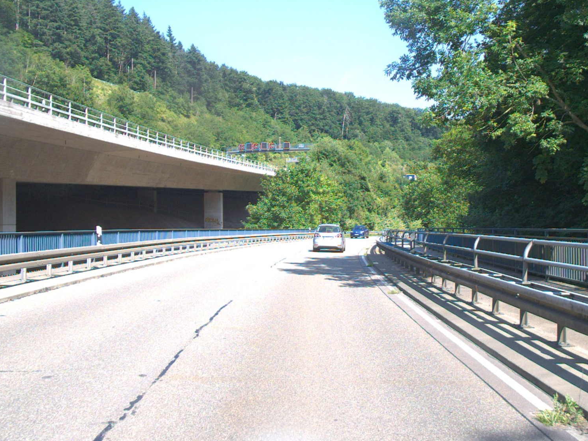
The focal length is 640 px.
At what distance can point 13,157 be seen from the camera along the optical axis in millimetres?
38202

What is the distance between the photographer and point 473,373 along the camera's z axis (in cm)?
681

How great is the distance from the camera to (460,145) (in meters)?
31.2

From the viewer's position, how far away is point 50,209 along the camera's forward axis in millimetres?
78538

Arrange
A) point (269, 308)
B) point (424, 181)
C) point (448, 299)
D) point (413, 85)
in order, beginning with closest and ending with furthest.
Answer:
1. point (269, 308)
2. point (448, 299)
3. point (413, 85)
4. point (424, 181)

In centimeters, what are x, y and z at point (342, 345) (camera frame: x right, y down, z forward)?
(63, 154, 821)

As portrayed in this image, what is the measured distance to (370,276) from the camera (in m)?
19.7

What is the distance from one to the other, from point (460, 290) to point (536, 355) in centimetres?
566

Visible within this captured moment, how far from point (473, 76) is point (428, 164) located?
146ft

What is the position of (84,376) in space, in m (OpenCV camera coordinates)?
(-2.01, 1.43, 6.17)

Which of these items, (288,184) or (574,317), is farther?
(288,184)

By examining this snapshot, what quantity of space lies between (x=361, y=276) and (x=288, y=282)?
364 centimetres

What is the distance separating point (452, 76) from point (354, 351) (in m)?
9.61

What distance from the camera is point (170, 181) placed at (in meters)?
70.9

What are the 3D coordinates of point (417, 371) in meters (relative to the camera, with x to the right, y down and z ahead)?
(1.30, 1.52, 6.71)

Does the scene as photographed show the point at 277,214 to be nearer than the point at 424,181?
No

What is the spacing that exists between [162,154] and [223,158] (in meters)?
23.2

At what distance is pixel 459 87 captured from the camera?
43.3ft

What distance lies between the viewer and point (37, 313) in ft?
33.5

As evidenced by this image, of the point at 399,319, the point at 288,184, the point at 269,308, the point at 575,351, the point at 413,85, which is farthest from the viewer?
the point at 288,184

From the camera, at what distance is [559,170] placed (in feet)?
55.0

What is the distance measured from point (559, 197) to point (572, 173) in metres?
7.17

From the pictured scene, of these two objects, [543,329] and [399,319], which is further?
[399,319]
